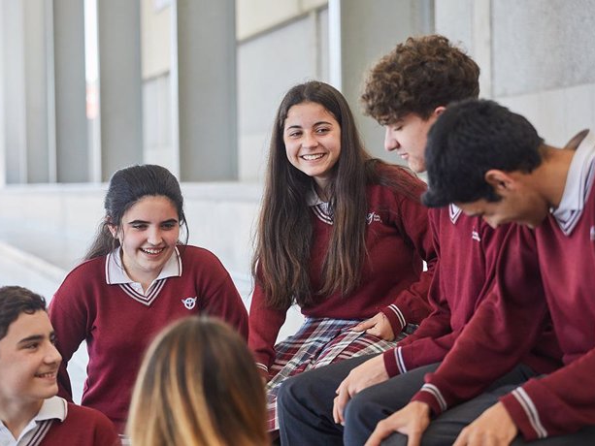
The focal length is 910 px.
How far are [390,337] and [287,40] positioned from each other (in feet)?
25.4

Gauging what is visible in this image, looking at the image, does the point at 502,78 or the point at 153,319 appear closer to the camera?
the point at 153,319

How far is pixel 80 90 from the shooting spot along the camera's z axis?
16791 millimetres

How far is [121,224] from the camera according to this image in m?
2.86

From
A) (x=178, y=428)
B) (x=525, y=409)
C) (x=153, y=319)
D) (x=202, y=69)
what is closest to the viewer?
(x=178, y=428)

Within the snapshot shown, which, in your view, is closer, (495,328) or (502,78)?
(495,328)

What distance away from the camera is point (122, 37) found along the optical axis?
1325cm

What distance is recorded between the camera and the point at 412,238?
9.25ft

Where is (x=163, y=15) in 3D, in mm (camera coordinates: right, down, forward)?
(-2030, -3141, 13825)

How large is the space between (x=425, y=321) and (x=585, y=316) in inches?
26.4

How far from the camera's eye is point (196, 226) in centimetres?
719

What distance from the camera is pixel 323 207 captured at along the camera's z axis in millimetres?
2881

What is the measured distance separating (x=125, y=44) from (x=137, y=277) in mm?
10932

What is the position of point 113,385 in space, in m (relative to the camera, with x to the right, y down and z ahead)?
(-0.57, 0.50, 2.82)

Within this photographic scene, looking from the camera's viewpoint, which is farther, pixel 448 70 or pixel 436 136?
pixel 448 70

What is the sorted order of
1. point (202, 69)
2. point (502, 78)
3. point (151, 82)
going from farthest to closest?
1. point (151, 82)
2. point (202, 69)
3. point (502, 78)

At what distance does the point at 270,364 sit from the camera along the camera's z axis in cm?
273

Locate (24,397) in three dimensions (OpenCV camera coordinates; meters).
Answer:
(-0.67, 0.43, 2.25)

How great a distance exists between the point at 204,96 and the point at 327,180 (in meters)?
6.63

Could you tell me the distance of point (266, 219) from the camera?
9.43 feet

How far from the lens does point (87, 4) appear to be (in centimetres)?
1418

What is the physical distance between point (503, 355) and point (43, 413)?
3.71ft

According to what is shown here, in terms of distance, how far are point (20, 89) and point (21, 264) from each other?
1033 centimetres
